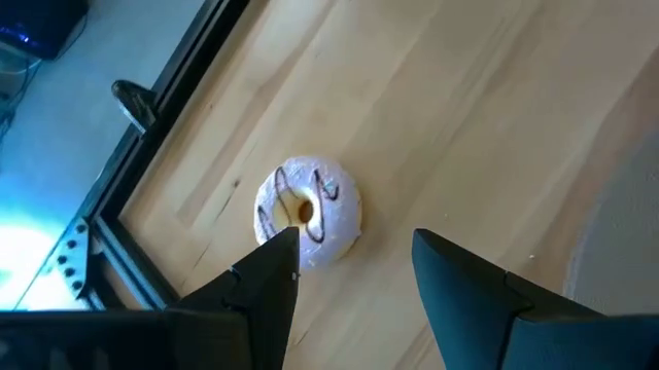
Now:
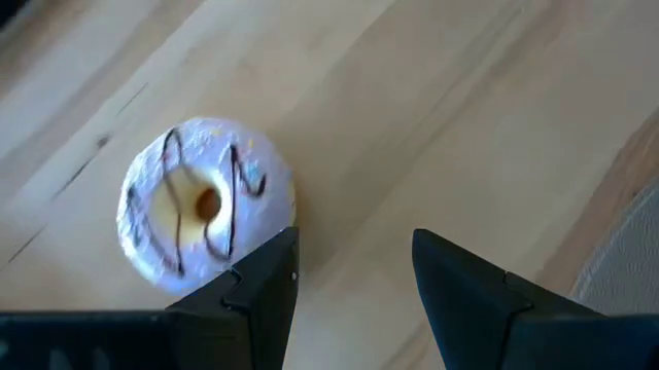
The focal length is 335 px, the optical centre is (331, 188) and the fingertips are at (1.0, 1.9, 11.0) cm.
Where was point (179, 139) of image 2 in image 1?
[283, 172]
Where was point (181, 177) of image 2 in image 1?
[288, 195]
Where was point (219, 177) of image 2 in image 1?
[310, 191]
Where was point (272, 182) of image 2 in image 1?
[343, 189]
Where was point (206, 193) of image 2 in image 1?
[304, 204]
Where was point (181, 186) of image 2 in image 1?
[289, 201]
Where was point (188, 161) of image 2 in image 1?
[291, 185]
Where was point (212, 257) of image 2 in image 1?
[313, 242]
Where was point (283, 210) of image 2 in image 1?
[352, 206]
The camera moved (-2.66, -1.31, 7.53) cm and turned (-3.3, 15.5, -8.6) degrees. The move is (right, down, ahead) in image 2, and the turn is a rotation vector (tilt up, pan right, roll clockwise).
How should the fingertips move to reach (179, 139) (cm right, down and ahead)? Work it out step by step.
In image 1: (283, 172)
Lens distortion: small, but there's too little parallax to triangulate reliably
Depth by eye ≈ 15.4 cm
Right of the camera = (x - centre x) × depth / focal length = (179 - 331) × 15.4 / 335 = -7.0 cm
Down from the camera = (y - centre y) × depth / focal length = (139 - 188) × 15.4 / 335 = -2.3 cm
From the fingertips = (right, down, depth) - fingertips = (-7.0, -2.3, 15.4) - (1.0, 1.9, 11.0) = (-8.0, -4.2, 4.4) cm
Would the fingertips close on that exact spot? no
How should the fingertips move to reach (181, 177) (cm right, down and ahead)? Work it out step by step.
In image 1: (288, 195)
Lens distortion: small
Corrected for the turn = (288, 195) rotated by (3.3, -15.5, 8.6) degrees = (191, 161)
Disparity in y = 161 - 177 = -16 px
Pixels from centre = 161 - 188 = -27 px
Depth = (focal length × move down - pixels from centre × move ahead) / disparity = (335 × (-1.31) - (-27) × 7.53) / (-16) = (-438.85 - (-203.31)) / (-16) = -235.54 / (-16) = 14.7 cm
Right of the camera = (x - centre x) × depth / focal length = (181 - 331) × 14.7 / 335 = -6.6 cm
Down from the camera = (y - centre y) × depth / focal length = (177 - 188) × 14.7 / 335 = -0.5 cm
From the fingertips = (right, down, depth) - fingertips = (-6.6, -0.5, 14.7) - (1.0, 1.9, 11.0) = (-7.6, -2.4, 3.7) cm
Would the fingertips close on that exact spot? no
